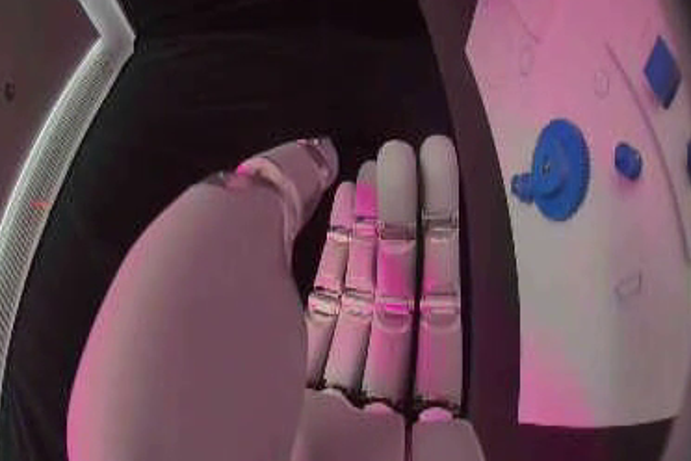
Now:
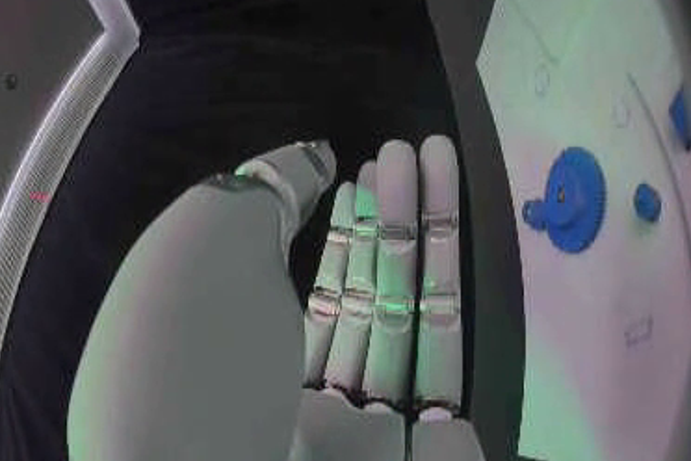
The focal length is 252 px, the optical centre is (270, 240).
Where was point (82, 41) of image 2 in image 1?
[79, 48]
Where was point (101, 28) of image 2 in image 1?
[96, 34]
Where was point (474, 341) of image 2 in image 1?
[471, 319]
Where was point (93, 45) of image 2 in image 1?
[90, 51]
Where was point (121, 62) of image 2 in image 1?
[118, 66]
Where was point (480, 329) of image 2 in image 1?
[476, 308]
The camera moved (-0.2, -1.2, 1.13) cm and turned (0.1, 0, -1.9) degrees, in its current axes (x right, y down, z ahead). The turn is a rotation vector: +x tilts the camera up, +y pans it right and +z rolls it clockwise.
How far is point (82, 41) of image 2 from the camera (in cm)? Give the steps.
Same point in image 1: (79, 48)
Lens distortion: too large to triangulate
Depth ≈ 122.9 cm
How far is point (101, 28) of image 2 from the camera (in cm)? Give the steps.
Same point in image 1: (96, 34)
Lens distortion: too large to triangulate
Depth ≈ 131.0 cm
